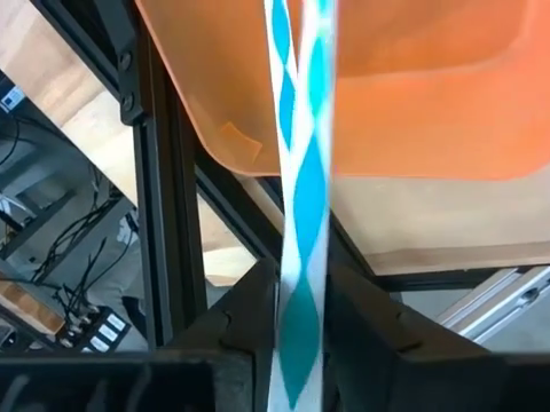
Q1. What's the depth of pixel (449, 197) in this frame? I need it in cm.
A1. Roughly 21.7 centimeters

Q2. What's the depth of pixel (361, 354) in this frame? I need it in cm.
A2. Roughly 6.9 centimeters

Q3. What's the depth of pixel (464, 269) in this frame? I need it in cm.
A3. Roughly 25.3 centimeters

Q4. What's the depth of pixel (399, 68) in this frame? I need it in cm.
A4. Roughly 17.6 centimeters

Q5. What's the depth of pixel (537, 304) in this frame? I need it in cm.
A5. Roughly 24.5 centimeters

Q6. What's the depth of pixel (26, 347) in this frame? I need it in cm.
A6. Roughly 111.7 centimeters

